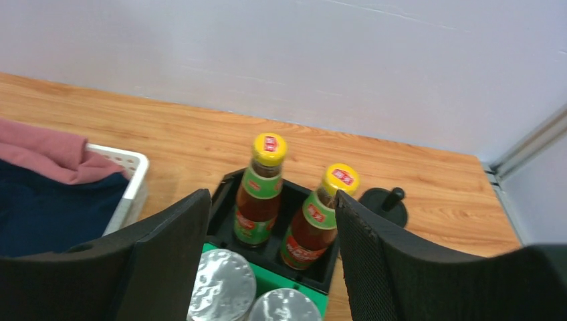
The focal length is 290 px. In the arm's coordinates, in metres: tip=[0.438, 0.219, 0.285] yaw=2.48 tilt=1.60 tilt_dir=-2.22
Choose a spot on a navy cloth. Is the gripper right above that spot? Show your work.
Navy cloth: pixel (55, 214)
Spot straight below the gripper: (251, 273)
Error right in the picture ≈ -0.222 m
Error up in the picture ≈ 0.083 m
Picture right, in the arm's axes = (cos(yaw), sin(yaw)) = (cos(2.48), sin(2.48)) = (-0.789, 0.614)
Picture up, in the arm's axes = (-sin(yaw), cos(yaw)) = (-0.614, -0.789)
Move = error right × picture right + error up × picture up = -0.222 × (-0.789, 0.614) + 0.083 × (-0.614, -0.789) = (0.124, -0.202) m
New position = tip + move = (0.438, 0.219) + (0.124, -0.202) = (0.562, 0.017) m
Distance to move = √(0.124² + (-0.202)²) = 0.237 m
Lined up (within 0.02 m)? 0.237 ≥ 0.02, so no
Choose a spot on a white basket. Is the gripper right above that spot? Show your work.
White basket: pixel (134, 162)
Spot straight below the gripper: (251, 273)
Error right in the picture ≈ -0.156 m
Error up in the picture ≈ 0.157 m
Picture right, in the arm's axes = (cos(yaw), sin(yaw)) = (cos(2.48), sin(2.48)) = (-0.789, 0.614)
Picture up, in the arm's axes = (-sin(yaw), cos(yaw)) = (-0.614, -0.789)
Move = error right × picture right + error up × picture up = -0.156 × (-0.789, 0.614) + 0.157 × (-0.614, -0.789) = (0.027, -0.220) m
New position = tip + move = (0.438, 0.219) + (0.027, -0.220) = (0.465, -0.001) m
Distance to move = √(0.027² + (-0.220)²) = 0.222 m
Lined up (within 0.02 m)? 0.222 ≥ 0.02, so no
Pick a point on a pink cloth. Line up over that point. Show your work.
Pink cloth: pixel (46, 150)
Spot straight below the gripper: (251, 273)
Error right in the picture ≈ -0.254 m
Error up in the picture ≈ 0.149 m
Picture right, in the arm's axes = (cos(yaw), sin(yaw)) = (cos(2.48), sin(2.48)) = (-0.789, 0.614)
Picture up, in the arm's axes = (-sin(yaw), cos(yaw)) = (-0.614, -0.789)
Move = error right × picture right + error up × picture up = -0.254 × (-0.789, 0.614) + 0.149 × (-0.614, -0.789) = (0.109, -0.274) m
New position = tip + move = (0.438, 0.219) + (0.109, -0.274) = (0.547, -0.055) m
Distance to move = √(0.109² + (-0.274)²) = 0.295 m
Lined up already (within 0.02 m)? 0.295 ≥ 0.02, so no
